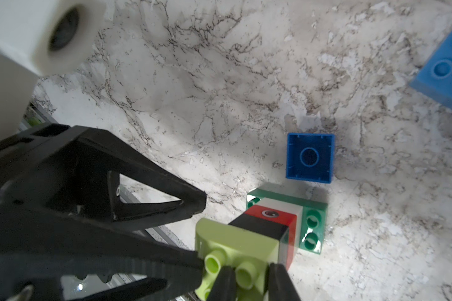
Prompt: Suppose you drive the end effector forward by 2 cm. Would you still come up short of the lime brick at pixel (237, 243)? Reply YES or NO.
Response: NO

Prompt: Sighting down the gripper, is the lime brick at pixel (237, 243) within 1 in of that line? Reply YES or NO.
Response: YES

